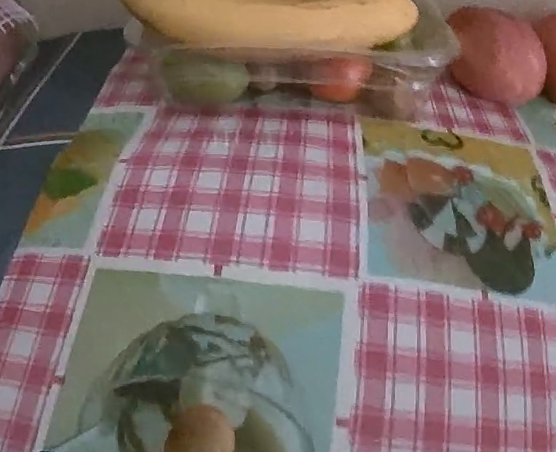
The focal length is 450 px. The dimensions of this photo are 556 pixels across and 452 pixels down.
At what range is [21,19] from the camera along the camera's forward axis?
222mm

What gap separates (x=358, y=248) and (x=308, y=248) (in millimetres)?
23

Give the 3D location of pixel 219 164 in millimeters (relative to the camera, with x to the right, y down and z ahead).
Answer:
(-30, -33, 237)

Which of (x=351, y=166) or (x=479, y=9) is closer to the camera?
(x=351, y=166)

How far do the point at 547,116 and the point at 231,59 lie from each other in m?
0.24

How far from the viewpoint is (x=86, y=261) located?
0.20 m

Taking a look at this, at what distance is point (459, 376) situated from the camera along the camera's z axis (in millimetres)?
169

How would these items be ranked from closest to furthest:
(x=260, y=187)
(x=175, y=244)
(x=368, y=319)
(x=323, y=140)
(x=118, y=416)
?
1. (x=118, y=416)
2. (x=368, y=319)
3. (x=175, y=244)
4. (x=260, y=187)
5. (x=323, y=140)

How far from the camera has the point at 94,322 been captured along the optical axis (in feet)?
0.59

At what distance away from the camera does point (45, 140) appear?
0.861 ft

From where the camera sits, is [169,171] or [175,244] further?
[169,171]

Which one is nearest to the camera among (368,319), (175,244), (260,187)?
(368,319)

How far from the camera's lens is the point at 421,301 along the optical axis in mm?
189

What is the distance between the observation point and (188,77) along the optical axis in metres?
0.25

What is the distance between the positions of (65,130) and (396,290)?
223mm

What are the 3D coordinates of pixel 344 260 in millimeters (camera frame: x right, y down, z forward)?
(30, 15, 201)

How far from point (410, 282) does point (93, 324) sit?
5.58 inches

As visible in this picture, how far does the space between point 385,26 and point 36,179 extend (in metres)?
0.22

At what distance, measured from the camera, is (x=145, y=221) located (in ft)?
0.70

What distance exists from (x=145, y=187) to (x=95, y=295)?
6.6 centimetres

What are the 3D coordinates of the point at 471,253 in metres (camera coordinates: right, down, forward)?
(0.095, 0.009, 0.206)

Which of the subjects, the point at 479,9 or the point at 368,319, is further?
the point at 479,9

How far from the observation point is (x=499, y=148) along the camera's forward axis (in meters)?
0.26
